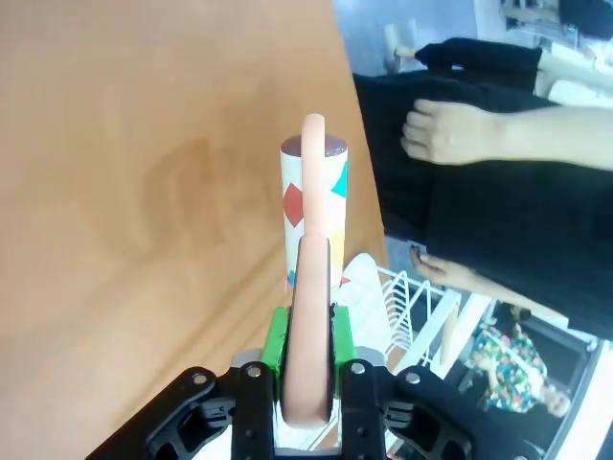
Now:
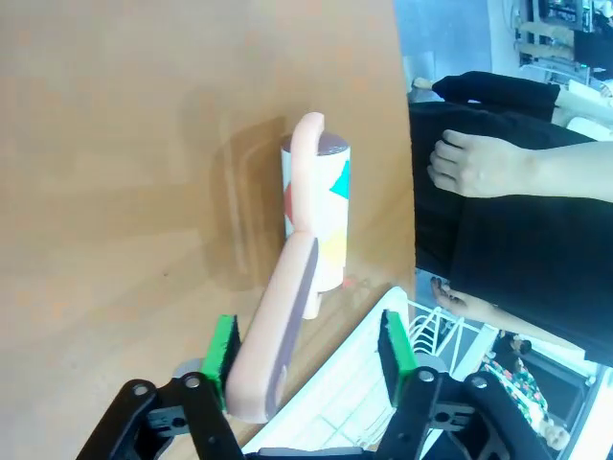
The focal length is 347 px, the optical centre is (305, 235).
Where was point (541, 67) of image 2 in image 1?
[529, 31]
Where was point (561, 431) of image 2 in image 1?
[562, 398]
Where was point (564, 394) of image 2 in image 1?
[565, 359]
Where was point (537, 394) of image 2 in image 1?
[536, 359]
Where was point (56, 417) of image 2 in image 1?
[41, 384]
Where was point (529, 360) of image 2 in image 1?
[529, 326]
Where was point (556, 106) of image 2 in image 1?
[539, 70]
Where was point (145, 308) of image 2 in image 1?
[109, 279]
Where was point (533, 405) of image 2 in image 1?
[532, 371]
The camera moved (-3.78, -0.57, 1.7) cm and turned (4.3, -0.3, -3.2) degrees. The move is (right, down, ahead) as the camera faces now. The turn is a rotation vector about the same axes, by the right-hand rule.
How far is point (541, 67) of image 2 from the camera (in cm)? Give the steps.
In image 1: (529, 31)
Lens distortion: too large to triangulate
Estimated depth ≈ 260.0 cm
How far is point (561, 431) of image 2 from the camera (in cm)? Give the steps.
In image 1: (562, 398)
Lens distortion: too large to triangulate
Estimated depth ≈ 156.2 cm
